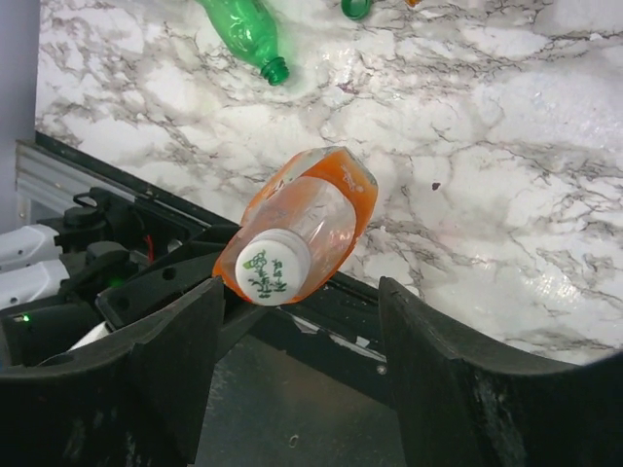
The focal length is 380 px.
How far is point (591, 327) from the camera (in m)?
0.385
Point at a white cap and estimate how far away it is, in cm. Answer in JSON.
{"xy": [272, 269], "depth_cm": 15.8}
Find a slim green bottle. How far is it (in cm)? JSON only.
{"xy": [245, 27], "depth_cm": 40.5}
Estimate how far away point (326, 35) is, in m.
0.426
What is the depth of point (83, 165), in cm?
62.5
